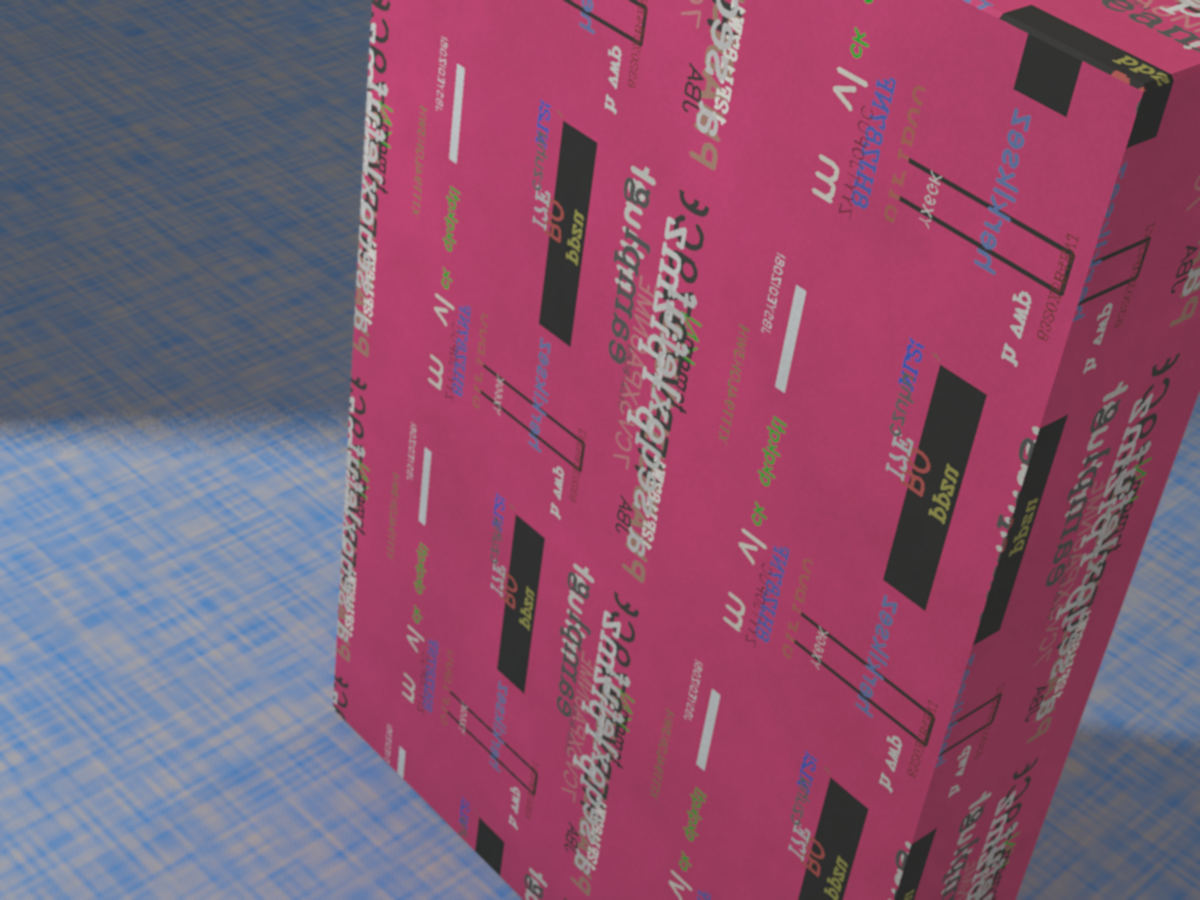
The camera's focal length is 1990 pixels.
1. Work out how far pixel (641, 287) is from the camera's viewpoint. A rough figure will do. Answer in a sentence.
It's about 41 cm away.
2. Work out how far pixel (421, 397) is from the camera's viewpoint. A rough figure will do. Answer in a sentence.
It's about 48 cm away.
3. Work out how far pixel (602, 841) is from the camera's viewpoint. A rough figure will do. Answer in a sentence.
It's about 49 cm away.
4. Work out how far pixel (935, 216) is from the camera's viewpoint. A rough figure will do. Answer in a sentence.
It's about 34 cm away.
